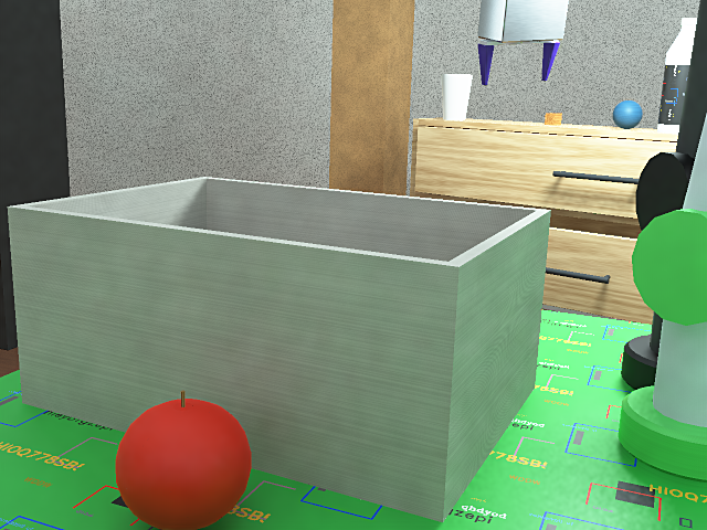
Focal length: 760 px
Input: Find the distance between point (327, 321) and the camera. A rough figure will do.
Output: 500 mm.
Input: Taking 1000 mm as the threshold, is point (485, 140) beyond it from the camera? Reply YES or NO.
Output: YES.
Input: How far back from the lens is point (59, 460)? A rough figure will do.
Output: 555 mm.
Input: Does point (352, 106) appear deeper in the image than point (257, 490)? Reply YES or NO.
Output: YES.
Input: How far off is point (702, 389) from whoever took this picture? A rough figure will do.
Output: 558 mm.
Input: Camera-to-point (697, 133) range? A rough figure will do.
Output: 658 mm.
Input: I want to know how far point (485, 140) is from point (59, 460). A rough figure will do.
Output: 1232 mm.
